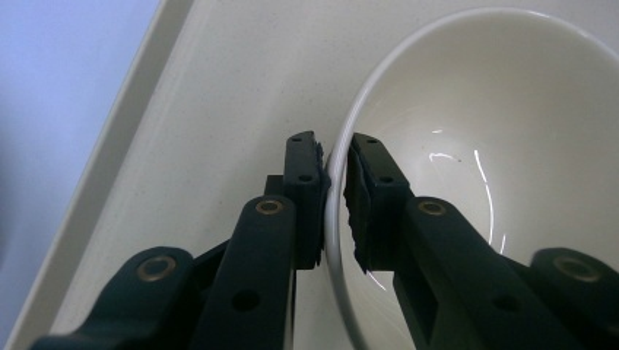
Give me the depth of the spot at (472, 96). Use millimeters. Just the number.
135

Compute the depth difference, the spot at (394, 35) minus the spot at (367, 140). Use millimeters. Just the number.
56

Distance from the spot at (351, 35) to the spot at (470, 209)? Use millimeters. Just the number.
105

